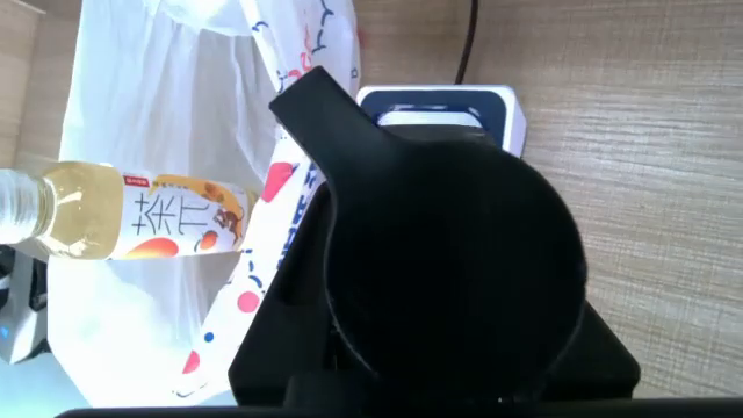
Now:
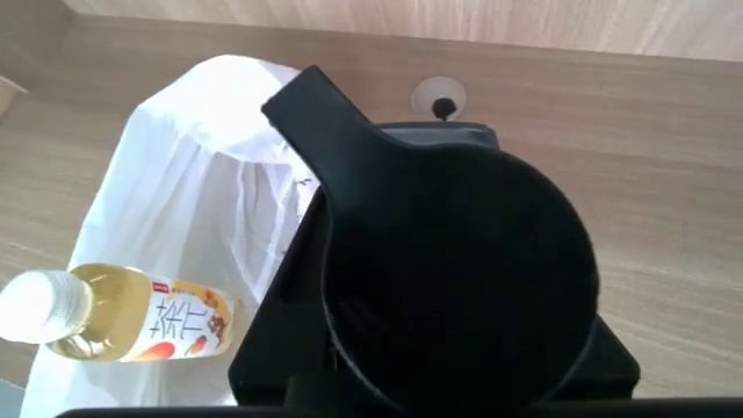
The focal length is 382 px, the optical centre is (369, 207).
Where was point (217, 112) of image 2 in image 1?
out of view
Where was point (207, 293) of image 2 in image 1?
[206, 186]
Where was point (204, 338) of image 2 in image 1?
[214, 233]
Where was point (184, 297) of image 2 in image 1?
[172, 191]
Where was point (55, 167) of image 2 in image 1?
hidden
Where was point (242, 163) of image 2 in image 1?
[232, 38]
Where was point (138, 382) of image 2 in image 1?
[172, 280]
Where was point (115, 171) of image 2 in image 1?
[84, 63]
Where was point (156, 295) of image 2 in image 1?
[130, 189]
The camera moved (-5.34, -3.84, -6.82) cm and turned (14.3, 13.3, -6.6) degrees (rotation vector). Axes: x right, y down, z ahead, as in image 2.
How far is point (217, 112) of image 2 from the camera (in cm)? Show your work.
Same point in image 1: out of view, so can't triangulate
Depth by eye ~ 34.4 cm
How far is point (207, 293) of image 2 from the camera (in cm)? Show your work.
Same point in image 1: (206, 186)
Lens distortion: small
With the camera's turn undone = (206, 186) rotated by (-14.3, -13.3, 6.6) degrees = (83, 259)
Parallax in x = 83 - 207 = -124 px
Pixels from centre = 83 - 369 = -286 px
Depth = (focal length * move right - pixels from centre * move ahead) / parallax = (382 * (-5.34) - (-286) * (-6.82)) / (-124) = (-2039.88 - 1950.52) / (-124) = -3990.4 / (-124) = 32.2 cm
